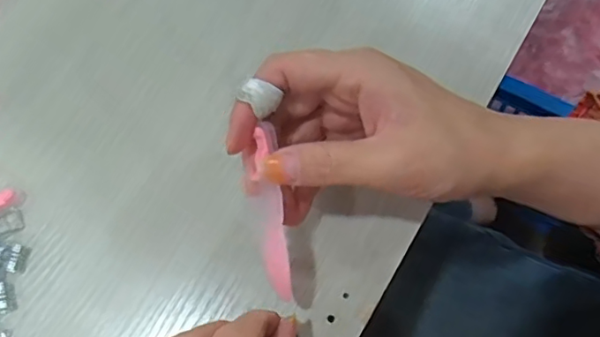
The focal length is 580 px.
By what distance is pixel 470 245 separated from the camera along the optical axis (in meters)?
0.418

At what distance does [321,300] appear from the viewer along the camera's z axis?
28.5 cm

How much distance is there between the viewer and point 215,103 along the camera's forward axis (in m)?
0.327

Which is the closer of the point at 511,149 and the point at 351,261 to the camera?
the point at 511,149

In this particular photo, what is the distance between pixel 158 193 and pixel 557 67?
0.655 meters

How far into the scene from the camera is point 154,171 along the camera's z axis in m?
0.317

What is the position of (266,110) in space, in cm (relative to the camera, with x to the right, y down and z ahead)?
(-1.5, -2.5, 25.2)

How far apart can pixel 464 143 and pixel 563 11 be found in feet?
2.193

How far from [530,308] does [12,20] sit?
0.383m

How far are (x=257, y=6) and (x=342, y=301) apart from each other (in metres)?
0.183

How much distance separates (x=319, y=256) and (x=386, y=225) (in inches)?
1.47

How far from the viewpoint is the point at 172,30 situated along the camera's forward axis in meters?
0.345

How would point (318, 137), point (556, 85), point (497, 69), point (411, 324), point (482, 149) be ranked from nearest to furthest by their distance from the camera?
point (482, 149), point (318, 137), point (497, 69), point (411, 324), point (556, 85)

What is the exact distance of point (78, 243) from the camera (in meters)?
0.305

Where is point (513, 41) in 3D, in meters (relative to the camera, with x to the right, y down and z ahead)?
(0.123, -0.074, 0.332)

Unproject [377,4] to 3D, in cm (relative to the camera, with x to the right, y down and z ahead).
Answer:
(4.6, -9.8, 34.4)

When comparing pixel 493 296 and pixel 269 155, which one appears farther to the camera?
pixel 493 296

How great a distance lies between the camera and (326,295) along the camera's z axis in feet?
0.938

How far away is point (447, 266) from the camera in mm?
395

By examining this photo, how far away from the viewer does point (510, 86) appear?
692mm

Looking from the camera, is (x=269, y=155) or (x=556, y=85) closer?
(x=269, y=155)

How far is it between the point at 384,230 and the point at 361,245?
0.014 metres

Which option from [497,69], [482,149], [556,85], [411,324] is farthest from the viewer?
[556,85]
